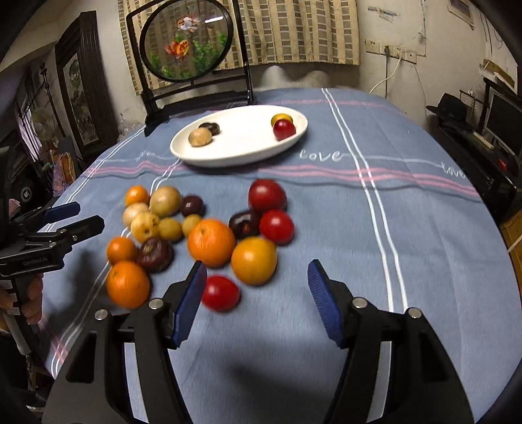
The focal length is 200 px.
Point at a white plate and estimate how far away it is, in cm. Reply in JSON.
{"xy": [245, 139], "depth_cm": 35.8}
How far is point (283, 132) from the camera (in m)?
0.310
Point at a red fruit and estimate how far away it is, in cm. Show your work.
Pixel: (267, 195)
Edge pixels: (248, 199), (284, 191)
Size in the image = √((284 - 248)² + (199 - 191)²) = 37 px
True size ≈ 3.7 cm
Distance from the camera = focal length × true size / size in the image = 200 × 3.7 / 37 = 20.0 cm
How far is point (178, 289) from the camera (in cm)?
8.5
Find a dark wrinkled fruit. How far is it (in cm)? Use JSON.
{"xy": [156, 253], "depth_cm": 17.9}
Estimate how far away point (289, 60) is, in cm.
81.7
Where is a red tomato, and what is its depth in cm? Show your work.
Pixel: (276, 225)
Edge pixels: (262, 217), (293, 236)
Size in the image = √((293 - 262)² + (236 - 217)²) = 36 px
True size ≈ 3.4 cm
Distance from the camera = focal length × true size / size in the image = 200 × 3.4 / 36 = 18.9 cm
